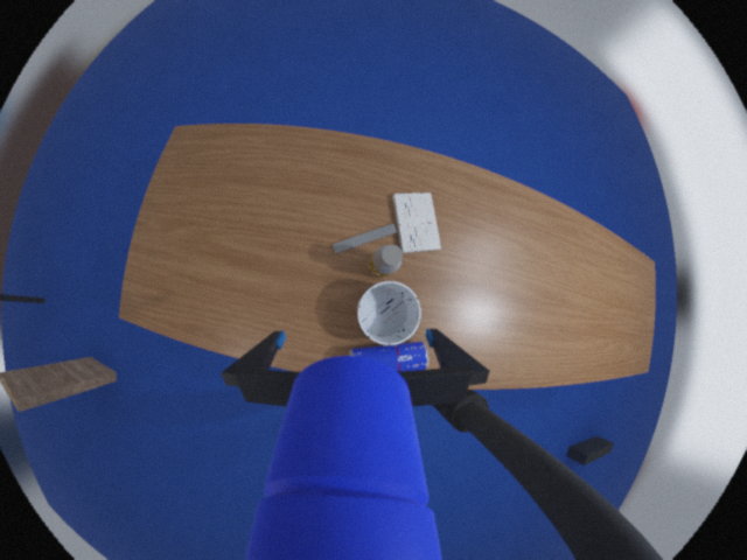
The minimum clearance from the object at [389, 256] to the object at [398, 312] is 1.2 cm.
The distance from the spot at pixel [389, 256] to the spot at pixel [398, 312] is 14.4 cm.
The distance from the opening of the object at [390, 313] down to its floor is 6.9 cm.
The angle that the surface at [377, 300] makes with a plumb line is 90 deg.
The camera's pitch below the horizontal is 81 deg.
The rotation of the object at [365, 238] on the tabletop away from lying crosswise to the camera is 21 deg.
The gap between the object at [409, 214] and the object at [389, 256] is 2.6 cm.
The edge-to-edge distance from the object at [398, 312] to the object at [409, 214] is 6.7 cm.
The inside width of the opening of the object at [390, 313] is 9.6 cm.
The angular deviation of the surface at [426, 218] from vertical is 90 deg.
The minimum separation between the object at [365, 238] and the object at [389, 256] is 2.7 cm.
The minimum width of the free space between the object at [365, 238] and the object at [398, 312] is 8.2 cm.
